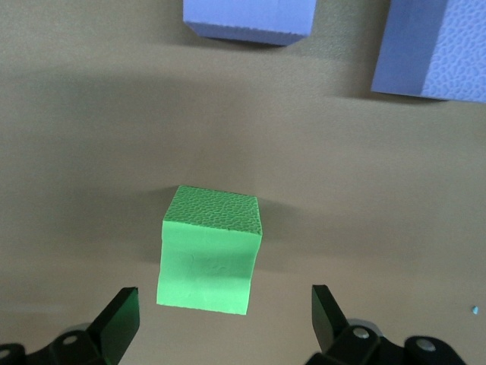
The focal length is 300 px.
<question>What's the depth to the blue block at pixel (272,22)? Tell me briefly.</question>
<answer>It's roughly 137 millimetres from the lens.</answer>
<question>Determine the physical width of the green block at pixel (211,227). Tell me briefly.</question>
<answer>About 56 millimetres, judging by the image.</answer>
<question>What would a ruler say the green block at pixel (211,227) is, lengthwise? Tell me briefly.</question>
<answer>About 81 millimetres.</answer>
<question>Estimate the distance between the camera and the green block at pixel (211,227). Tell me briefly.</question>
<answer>Maybe 173 millimetres.</answer>
